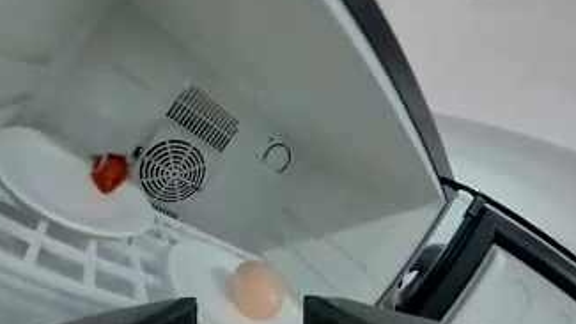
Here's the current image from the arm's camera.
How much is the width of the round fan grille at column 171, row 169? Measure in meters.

0.078

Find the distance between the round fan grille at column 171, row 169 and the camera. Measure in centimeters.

30.6

